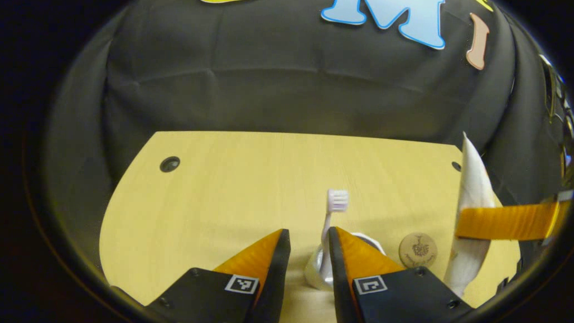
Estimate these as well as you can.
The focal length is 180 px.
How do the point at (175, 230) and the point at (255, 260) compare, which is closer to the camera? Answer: The point at (255, 260)
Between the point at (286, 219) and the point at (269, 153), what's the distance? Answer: Around 20.8 cm
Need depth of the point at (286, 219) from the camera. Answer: Around 30.6 cm
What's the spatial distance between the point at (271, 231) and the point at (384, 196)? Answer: Around 25.7 cm
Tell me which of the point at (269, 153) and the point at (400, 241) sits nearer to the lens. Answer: The point at (400, 241)
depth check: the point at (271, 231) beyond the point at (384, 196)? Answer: No
